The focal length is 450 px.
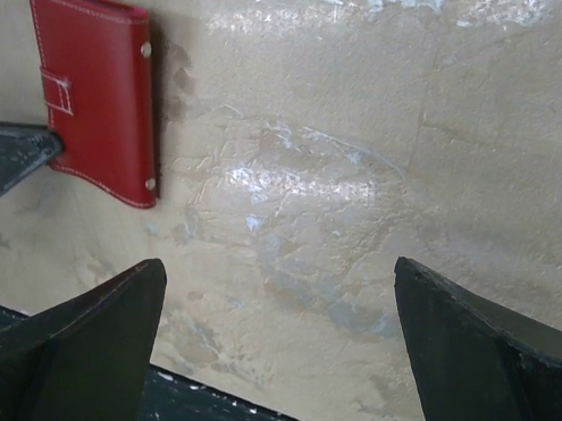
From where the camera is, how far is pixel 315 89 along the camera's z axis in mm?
195

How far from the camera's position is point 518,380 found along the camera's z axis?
7.1 centimetres

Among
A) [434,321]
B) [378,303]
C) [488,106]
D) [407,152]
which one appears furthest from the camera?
[378,303]

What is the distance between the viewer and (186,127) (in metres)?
0.236

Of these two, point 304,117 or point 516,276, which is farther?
point 304,117

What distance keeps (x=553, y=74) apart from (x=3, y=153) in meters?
0.272

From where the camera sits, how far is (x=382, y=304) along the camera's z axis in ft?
0.695

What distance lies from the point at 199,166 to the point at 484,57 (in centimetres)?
14.6

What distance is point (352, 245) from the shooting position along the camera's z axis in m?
0.210

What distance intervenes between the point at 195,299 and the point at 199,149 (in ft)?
0.312

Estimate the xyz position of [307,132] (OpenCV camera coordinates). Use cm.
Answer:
(1.2, -3.5, 20.3)

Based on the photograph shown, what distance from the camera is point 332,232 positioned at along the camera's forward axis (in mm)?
213

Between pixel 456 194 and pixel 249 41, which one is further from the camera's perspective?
pixel 249 41

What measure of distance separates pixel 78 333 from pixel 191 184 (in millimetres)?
165

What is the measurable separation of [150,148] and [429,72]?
0.480ft

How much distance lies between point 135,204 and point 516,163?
0.631 ft

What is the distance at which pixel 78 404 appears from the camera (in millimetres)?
86

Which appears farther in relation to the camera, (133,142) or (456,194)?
(133,142)

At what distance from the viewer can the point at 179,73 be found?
0.227 meters

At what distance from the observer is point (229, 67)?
0.212 meters

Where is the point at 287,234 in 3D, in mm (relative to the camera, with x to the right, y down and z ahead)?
(3, 12, 226)

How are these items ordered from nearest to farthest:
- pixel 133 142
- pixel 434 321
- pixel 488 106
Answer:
pixel 434 321 < pixel 488 106 < pixel 133 142

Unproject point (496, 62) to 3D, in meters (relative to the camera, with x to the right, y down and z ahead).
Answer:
(0.077, -0.053, 0.158)
